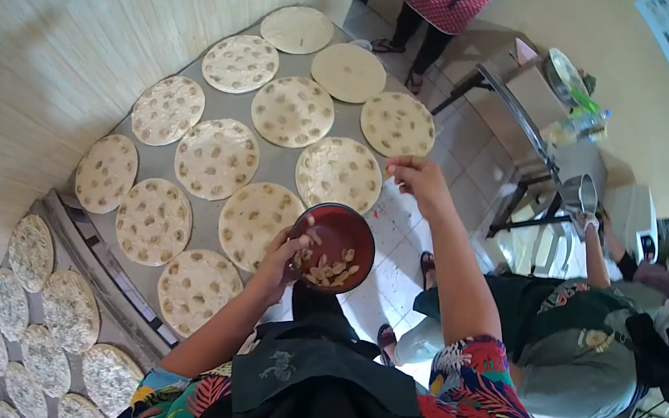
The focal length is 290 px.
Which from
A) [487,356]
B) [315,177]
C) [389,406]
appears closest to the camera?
[389,406]

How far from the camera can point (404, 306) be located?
1435mm

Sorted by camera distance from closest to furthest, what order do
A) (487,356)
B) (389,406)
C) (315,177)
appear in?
(389,406), (487,356), (315,177)

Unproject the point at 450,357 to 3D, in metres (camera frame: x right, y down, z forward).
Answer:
(0.161, 0.195, 0.335)

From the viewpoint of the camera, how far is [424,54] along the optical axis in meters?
1.52

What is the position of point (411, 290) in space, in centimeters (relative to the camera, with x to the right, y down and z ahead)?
(41.0, 41.7, 145.5)

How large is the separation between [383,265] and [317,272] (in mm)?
991

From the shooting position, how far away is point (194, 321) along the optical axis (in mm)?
552

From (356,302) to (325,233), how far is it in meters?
0.95

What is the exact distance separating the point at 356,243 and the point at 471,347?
0.858 feet

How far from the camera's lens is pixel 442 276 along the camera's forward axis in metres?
0.41

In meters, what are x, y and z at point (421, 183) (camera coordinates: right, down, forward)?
(0.130, -0.040, 0.424)

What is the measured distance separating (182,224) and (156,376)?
14.44 inches

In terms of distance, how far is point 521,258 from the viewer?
156.5 cm

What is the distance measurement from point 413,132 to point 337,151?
8.34 inches

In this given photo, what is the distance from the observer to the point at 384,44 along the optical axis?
1.55m

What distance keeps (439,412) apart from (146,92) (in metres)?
0.88

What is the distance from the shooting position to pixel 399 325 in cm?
141.2

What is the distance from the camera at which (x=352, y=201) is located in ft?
2.21

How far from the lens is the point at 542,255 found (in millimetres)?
1538

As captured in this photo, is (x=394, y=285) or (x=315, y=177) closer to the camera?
(x=315, y=177)
